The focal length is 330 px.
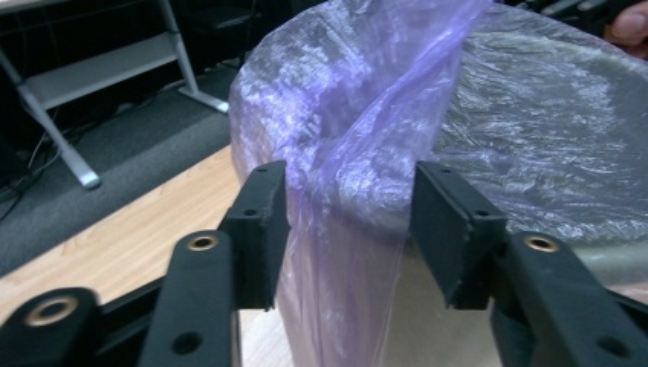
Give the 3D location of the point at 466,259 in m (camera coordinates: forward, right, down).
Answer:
(0.073, 0.032, 0.017)

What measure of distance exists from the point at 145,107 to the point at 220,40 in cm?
65.2

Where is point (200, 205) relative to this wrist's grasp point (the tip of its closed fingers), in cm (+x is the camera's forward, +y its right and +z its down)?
(29.8, -16.2, 2.0)

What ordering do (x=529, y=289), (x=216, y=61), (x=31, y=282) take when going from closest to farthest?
(x=529, y=289), (x=31, y=282), (x=216, y=61)

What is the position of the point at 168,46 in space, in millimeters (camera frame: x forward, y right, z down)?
(1846, -869, -767)

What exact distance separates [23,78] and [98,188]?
1.793 ft

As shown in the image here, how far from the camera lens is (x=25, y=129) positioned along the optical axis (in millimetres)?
1505

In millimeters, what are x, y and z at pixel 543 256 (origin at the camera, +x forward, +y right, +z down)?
(66, 44, 15)

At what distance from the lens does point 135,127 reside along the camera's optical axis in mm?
1802

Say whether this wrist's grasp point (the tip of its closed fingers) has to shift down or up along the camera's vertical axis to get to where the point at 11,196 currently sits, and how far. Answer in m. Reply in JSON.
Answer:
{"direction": "down", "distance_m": 0.048}

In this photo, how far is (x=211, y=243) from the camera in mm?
71

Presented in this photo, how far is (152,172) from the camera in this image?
59.71 inches

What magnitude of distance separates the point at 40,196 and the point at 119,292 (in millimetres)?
1494

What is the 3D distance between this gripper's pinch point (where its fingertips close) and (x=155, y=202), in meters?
0.380

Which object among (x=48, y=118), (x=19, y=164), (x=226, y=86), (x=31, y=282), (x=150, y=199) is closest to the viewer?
(x=31, y=282)

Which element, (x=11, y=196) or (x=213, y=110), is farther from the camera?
(x=213, y=110)

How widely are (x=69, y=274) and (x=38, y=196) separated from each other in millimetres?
1439

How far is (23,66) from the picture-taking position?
4.893 feet

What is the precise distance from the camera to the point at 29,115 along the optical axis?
4.891 feet

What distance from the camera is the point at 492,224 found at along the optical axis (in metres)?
0.071

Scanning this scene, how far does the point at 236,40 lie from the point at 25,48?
3.650ft

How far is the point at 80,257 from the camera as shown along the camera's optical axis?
36.0 centimetres

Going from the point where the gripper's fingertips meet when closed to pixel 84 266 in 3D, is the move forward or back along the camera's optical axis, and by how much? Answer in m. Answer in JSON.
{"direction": "forward", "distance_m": 0.237}

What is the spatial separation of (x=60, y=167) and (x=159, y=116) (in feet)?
1.768

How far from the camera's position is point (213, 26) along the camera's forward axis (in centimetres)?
172.1

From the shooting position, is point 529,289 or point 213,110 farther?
point 213,110

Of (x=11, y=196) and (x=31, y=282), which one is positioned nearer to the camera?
(x=31, y=282)
